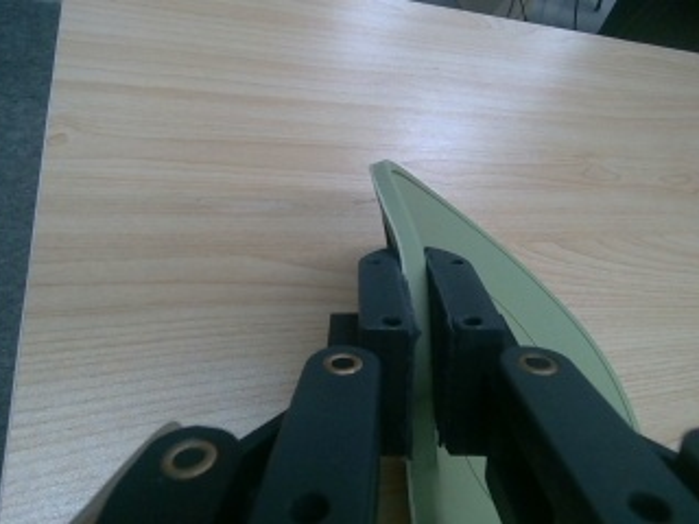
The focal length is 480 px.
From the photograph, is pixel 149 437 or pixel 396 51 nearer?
pixel 149 437

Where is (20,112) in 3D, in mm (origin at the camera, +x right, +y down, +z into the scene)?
(-706, -322, 1028)

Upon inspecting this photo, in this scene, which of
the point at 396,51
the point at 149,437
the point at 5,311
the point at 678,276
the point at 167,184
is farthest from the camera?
the point at 5,311

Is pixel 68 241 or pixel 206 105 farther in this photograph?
pixel 206 105

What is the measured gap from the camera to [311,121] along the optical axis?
250 millimetres

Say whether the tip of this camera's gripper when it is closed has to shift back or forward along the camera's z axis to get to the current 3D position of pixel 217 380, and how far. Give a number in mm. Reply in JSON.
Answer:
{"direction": "forward", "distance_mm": 45}

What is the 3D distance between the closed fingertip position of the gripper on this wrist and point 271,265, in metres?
0.089

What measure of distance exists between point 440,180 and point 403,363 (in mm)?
186

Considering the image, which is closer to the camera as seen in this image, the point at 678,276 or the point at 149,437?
the point at 149,437

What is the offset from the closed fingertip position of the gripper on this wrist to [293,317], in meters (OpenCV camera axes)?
(-0.033, 0.013, 0.067)

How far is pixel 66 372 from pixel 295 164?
12.9cm

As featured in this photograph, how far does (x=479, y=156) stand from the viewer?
0.273m

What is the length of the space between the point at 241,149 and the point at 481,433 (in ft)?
0.592

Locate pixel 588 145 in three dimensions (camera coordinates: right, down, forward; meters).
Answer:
(0.161, -0.079, 0.314)

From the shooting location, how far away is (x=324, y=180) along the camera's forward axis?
0.744 feet

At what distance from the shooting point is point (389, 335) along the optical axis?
78 mm

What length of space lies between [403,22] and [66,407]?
32.0 cm

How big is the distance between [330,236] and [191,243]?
0.190 feet

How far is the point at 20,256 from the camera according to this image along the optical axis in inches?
33.29

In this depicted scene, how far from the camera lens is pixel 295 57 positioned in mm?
279

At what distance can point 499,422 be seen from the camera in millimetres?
75

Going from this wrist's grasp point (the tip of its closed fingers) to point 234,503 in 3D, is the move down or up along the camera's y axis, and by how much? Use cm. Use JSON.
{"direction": "down", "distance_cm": 2.1}

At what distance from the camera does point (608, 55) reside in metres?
0.418

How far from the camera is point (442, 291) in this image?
0.293 ft

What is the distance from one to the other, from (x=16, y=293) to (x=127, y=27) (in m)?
0.733

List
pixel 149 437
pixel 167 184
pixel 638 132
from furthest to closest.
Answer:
pixel 638 132 > pixel 167 184 > pixel 149 437

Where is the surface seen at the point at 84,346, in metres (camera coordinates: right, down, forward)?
(-0.085, 0.027, 0.154)
